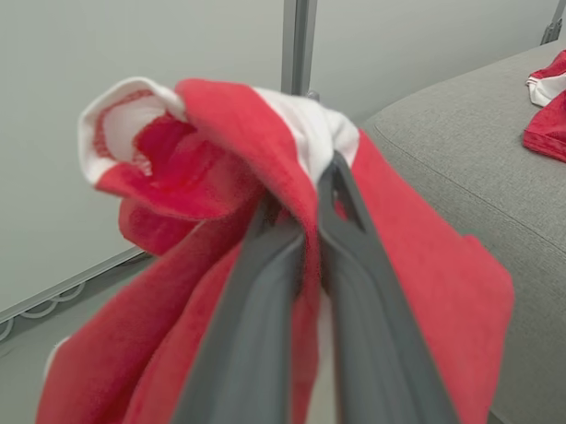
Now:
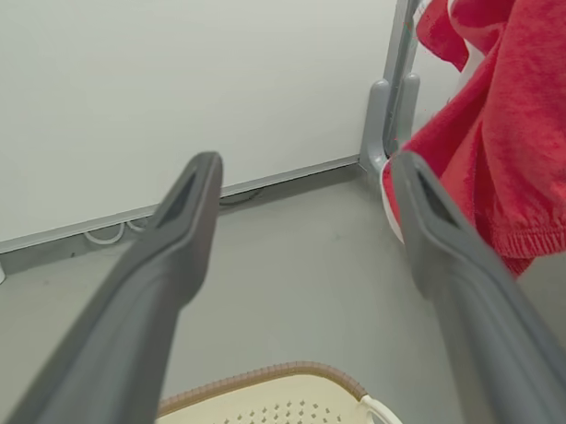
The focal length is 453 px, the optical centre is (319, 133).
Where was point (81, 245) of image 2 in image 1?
out of view
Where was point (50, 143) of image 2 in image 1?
out of view
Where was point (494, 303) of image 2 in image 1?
on the gripper
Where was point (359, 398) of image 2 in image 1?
out of view
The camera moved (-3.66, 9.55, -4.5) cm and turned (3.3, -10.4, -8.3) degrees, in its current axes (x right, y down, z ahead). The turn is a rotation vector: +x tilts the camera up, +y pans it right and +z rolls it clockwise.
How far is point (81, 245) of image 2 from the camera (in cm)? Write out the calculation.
In image 1: out of view, so can't triangulate
Depth ~ 74.1 cm
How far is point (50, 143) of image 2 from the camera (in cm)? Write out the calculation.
In image 1: out of view, so can't triangulate
Depth ~ 59.2 cm
